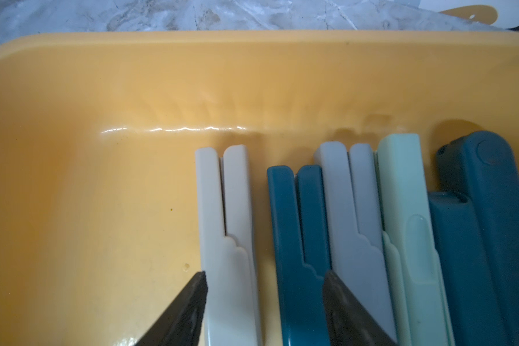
gripper to the off-white pruning pliers at (226, 224): go left or go right?
Left.

How much farther forward along the gripper's axis is the off-white pruning pliers at (226, 224) than the fingertips, in cm? Say it as you would aloud.
Three centimetres.

